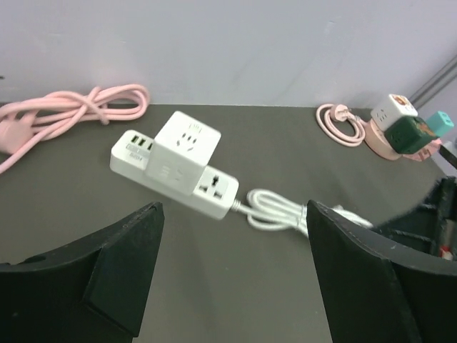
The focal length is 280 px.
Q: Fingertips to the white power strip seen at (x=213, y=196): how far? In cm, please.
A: 19.7
